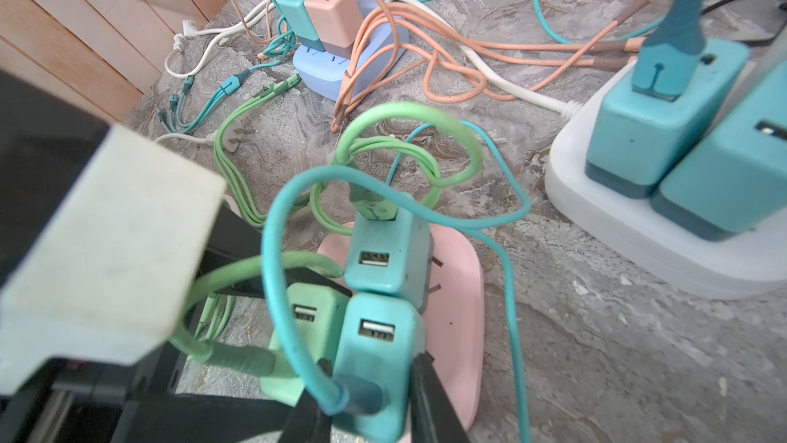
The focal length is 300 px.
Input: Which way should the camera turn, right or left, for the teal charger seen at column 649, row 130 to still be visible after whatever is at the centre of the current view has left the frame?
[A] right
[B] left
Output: [A]
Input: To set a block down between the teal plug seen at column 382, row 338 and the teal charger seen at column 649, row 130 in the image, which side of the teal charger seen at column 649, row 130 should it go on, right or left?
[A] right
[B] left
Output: [B]
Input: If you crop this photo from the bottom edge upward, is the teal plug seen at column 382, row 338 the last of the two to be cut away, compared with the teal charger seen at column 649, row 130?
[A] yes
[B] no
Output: [B]
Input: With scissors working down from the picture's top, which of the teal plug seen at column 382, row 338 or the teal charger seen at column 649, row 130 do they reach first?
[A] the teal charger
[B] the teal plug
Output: [A]
